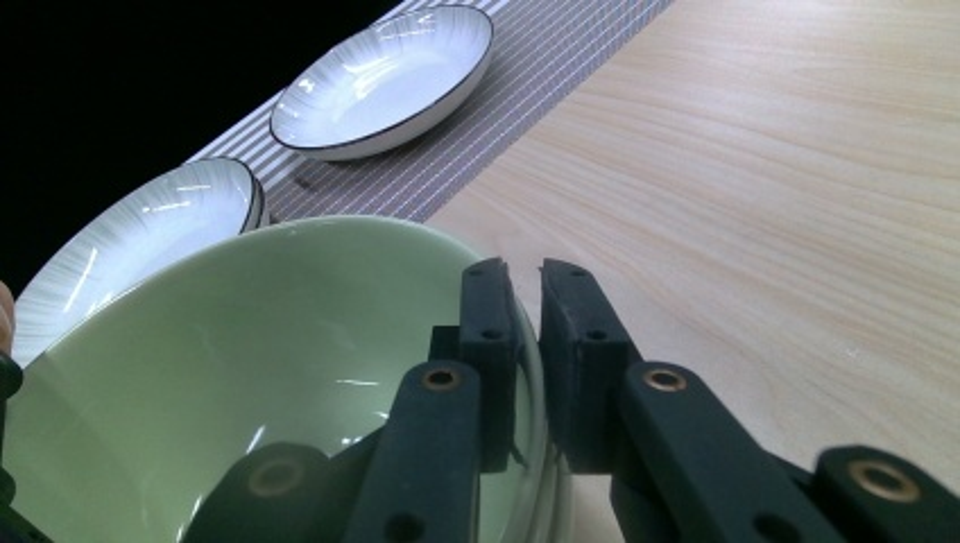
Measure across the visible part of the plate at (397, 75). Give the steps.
Physical size ~ 17.2 cm
Edges: (277, 139), (492, 32)
Size in the image = sqrt((492 - 277)**2 + (139 - 32)**2) = 240 px
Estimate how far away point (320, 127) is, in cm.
39.6
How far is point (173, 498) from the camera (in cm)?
17.3
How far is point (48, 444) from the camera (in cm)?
14.4
